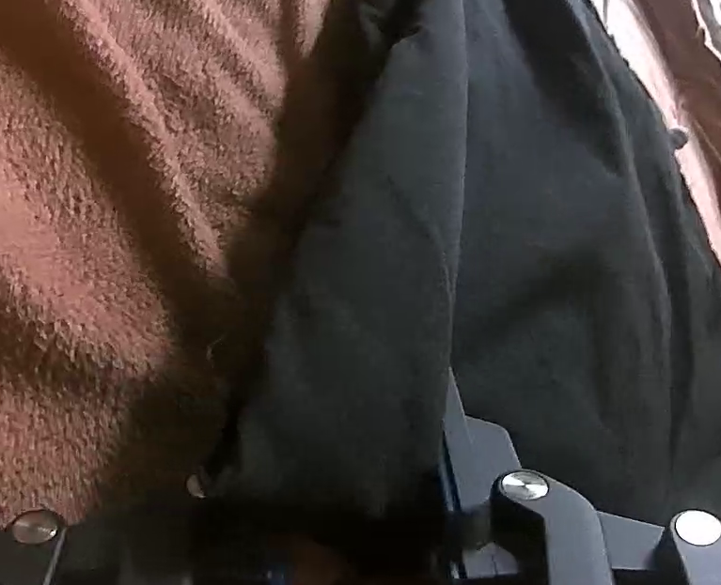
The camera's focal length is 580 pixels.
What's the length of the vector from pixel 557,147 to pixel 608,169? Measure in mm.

~28 millimetres

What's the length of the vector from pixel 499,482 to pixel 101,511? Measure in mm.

~74 millimetres

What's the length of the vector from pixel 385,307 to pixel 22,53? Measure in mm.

~88 millimetres

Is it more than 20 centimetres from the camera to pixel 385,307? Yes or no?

no

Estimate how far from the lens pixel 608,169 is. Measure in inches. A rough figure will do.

~8 inches

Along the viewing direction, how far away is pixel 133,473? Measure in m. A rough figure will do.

~0.11 metres

